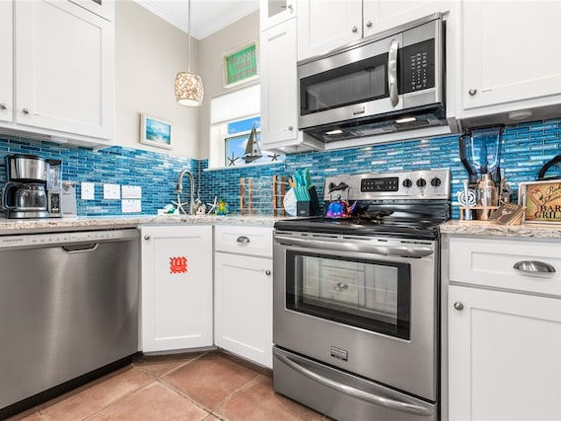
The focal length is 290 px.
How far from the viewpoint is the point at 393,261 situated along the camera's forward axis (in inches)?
47.3

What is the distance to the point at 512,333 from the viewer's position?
1023 millimetres

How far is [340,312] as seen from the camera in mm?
1367

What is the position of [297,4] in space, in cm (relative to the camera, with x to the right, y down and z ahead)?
(11, -133, 184)

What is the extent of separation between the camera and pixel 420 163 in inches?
68.2

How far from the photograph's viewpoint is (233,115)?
2.93 m

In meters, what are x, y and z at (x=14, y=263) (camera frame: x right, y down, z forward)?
(-1.26, 0.25, 1.38)

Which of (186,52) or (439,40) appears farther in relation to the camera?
(186,52)

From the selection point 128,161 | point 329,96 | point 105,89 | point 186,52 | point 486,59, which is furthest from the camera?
point 186,52

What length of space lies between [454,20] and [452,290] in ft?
4.07

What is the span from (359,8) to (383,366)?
184 cm

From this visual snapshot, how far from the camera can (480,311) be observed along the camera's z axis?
42.5 inches

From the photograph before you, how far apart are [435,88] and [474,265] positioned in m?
0.85

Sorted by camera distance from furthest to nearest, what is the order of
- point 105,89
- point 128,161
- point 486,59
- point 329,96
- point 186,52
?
point 186,52, point 128,161, point 105,89, point 329,96, point 486,59

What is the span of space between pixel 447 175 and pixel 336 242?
814 mm

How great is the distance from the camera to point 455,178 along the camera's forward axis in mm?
1612

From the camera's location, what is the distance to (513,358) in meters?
1.03

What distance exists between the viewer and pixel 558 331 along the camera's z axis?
955mm

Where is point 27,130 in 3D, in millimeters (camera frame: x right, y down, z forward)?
(-1494, -471, 1714)

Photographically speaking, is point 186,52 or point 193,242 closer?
point 193,242

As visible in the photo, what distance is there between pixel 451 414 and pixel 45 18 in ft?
9.67

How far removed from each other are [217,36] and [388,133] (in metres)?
2.15
